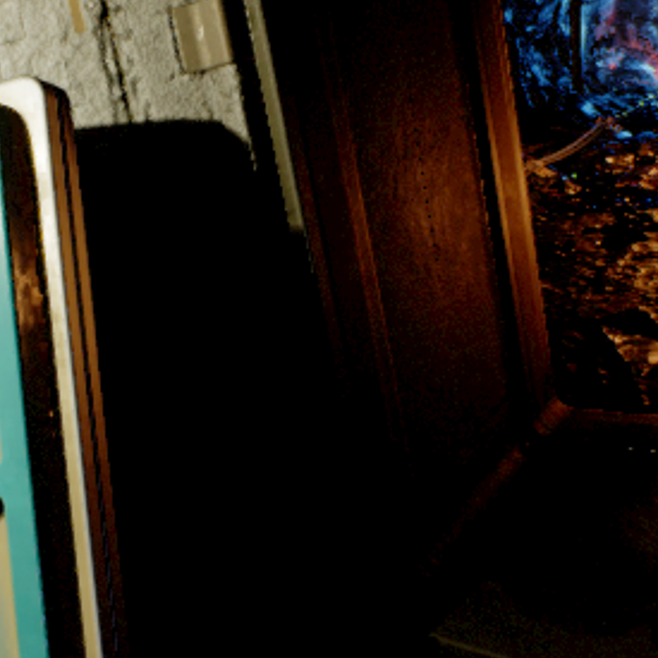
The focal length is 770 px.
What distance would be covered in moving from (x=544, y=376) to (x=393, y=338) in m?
1.36

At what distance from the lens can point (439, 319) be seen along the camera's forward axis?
3155mm

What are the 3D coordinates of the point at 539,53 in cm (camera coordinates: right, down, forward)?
(423, -580, 1647)

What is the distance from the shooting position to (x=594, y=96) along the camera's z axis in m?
15.7

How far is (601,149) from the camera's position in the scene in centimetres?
1167

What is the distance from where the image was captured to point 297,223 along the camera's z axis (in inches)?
91.2

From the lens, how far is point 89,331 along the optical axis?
1.83m

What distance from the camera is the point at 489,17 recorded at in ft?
11.3

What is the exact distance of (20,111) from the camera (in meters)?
1.75

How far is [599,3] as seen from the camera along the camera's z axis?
18.9m

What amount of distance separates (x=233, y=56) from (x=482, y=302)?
178 centimetres

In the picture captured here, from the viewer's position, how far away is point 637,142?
453 inches

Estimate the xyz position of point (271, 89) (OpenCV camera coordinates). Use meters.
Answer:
(-0.18, -0.71, 2.20)

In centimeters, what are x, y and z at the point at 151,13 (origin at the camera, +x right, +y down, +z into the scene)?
(-52, -92, 210)
